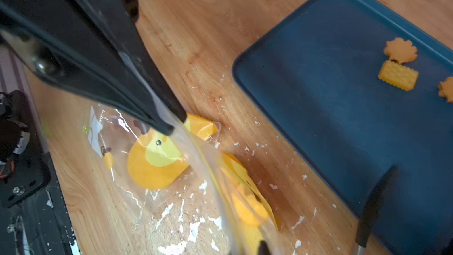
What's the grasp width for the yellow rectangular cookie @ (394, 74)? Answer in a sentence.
The yellow rectangular cookie @ (394, 74) is approximately 33 millimeters in width.

